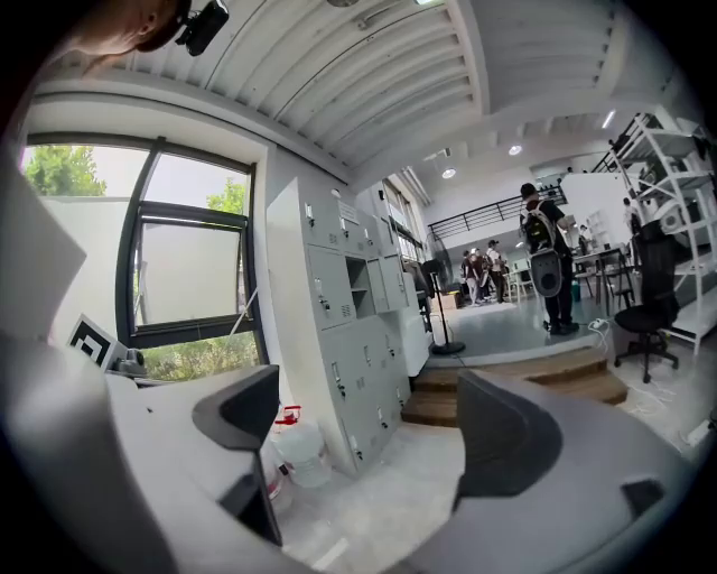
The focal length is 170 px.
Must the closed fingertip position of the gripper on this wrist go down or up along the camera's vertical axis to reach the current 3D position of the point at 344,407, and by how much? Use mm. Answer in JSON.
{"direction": "down", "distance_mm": 588}

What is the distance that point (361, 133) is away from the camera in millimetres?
1578

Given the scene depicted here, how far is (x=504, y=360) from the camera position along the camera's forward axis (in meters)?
1.281

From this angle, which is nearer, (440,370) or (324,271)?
(324,271)

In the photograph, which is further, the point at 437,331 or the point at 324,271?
the point at 437,331

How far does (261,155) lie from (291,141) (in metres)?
0.329

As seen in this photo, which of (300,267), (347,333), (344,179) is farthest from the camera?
(344,179)

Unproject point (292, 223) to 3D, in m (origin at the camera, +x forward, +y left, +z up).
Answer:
(0.887, 0.393, 0.360)

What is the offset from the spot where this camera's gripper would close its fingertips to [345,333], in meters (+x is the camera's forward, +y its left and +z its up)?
(0.833, 0.088, -0.211)

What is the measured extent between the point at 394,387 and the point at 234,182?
7.527ft

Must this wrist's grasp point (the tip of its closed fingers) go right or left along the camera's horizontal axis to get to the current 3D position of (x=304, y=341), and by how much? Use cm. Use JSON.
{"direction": "left", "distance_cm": 30.0}

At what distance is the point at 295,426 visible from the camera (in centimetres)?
75.0

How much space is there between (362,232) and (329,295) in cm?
67.9

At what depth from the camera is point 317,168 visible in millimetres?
1768

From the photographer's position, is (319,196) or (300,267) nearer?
(300,267)

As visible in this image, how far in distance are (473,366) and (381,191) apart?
337.4 cm

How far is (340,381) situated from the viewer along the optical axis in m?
0.816

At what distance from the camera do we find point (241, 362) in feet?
3.476

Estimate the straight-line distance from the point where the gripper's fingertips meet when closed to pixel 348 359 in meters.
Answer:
0.880

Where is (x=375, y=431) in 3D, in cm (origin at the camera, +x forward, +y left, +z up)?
(91.9, -8.9, -95.3)

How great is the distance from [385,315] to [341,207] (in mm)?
901

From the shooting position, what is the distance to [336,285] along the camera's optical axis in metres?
0.973

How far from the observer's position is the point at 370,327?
44.90 inches

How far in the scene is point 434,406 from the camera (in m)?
1.155

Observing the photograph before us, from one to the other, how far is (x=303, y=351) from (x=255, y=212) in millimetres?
1209

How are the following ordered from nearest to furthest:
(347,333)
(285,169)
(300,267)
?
(300,267), (347,333), (285,169)

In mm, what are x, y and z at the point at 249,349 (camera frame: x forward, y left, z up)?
(1123, 873, -480)
